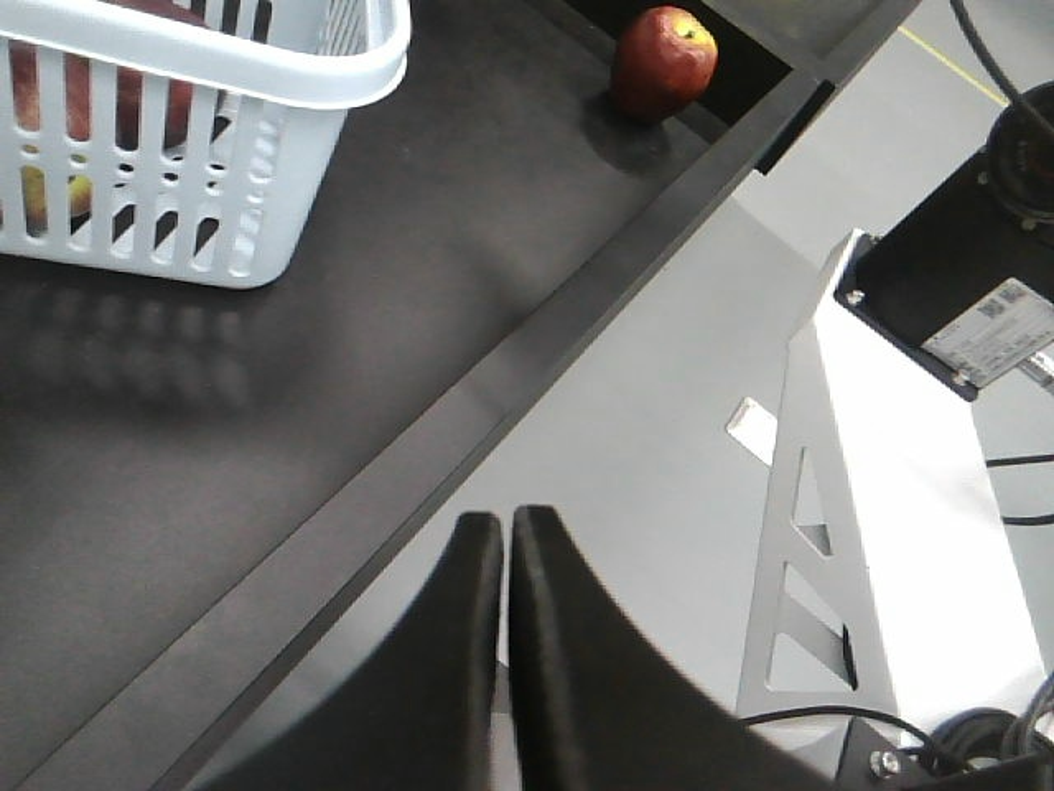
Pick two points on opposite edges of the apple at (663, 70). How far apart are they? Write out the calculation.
Actual span ≈ 7.3 cm
Edge pixels: (624, 31), (693, 100)
Apparent span = sqrt((693 - 624)^2 + (100 - 31)^2) = 98 px
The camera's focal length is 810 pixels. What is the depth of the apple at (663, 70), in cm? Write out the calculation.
Distance from the camera = focal length * actual span / apparent span = 810 * 7.3 / 98 = 60.3 cm
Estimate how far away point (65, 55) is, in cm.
26.4
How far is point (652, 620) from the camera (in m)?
1.295
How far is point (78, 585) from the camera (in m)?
0.296
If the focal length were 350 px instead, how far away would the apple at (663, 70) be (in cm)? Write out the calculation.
Distance from the camera = focal length * actual span / apparent span = 350 * 7.3 / 98 = 26.1 cm
